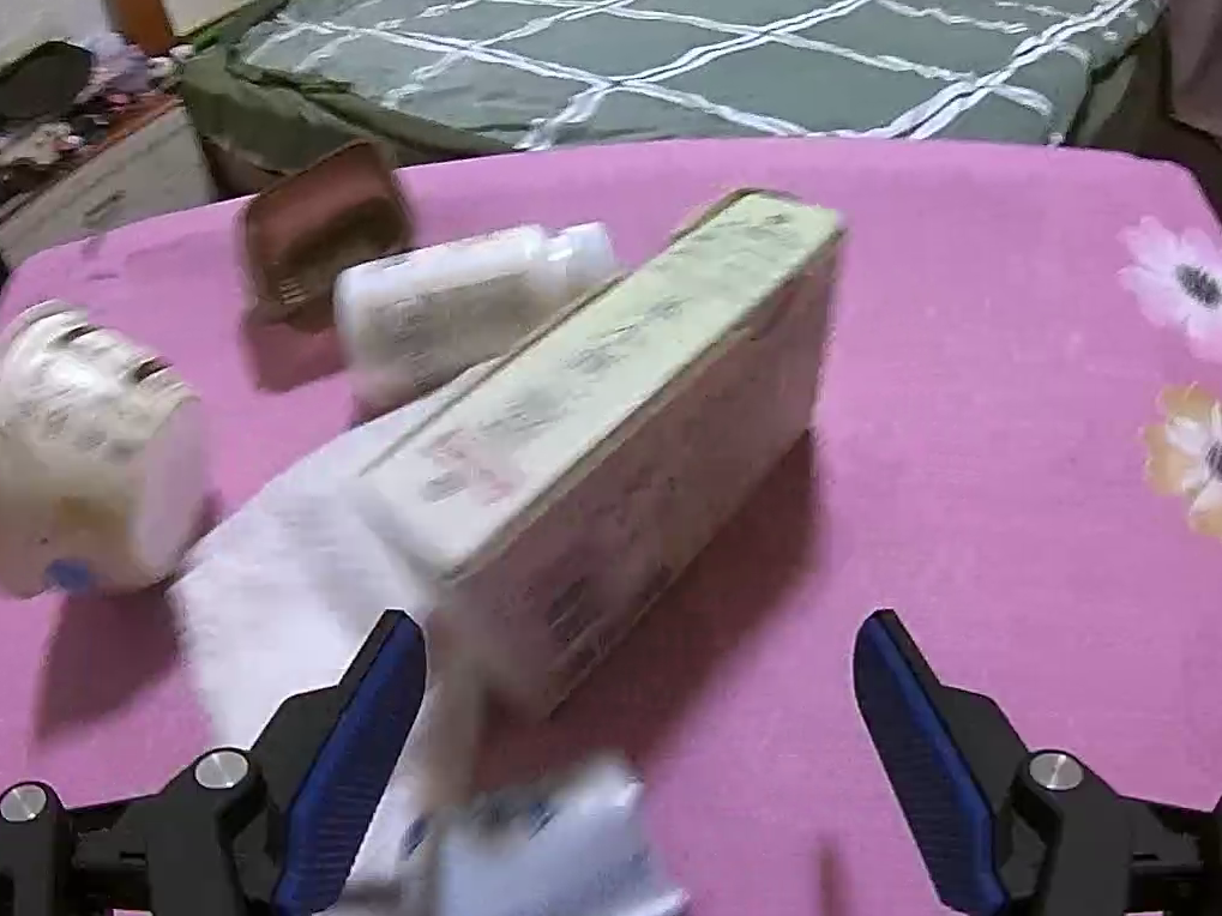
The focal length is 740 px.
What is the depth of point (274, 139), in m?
1.214
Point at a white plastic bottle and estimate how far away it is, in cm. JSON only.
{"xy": [451, 289], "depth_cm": 20.5}
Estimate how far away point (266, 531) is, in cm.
18.7
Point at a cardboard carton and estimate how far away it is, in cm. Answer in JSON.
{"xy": [631, 433], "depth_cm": 12.6}
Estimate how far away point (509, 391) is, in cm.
13.0
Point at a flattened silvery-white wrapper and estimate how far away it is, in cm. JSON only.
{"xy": [547, 877], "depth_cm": 12.2}
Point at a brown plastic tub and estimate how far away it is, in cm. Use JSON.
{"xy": [319, 241], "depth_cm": 28.1}
